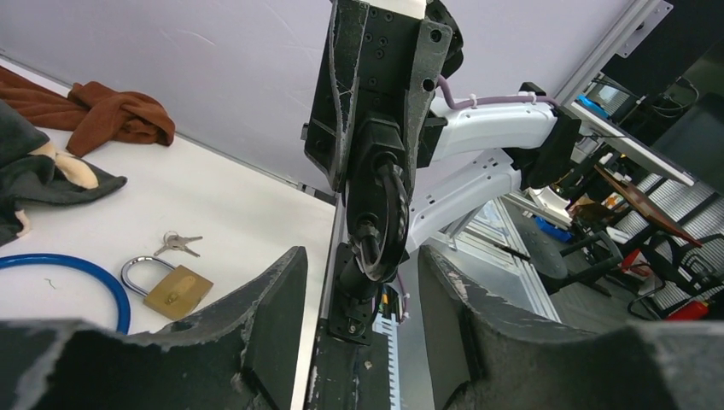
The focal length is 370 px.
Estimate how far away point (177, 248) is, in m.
0.50
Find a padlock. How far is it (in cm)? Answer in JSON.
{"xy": [174, 298], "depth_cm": 43.9}
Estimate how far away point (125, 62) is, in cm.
69.8
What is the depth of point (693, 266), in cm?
325.1
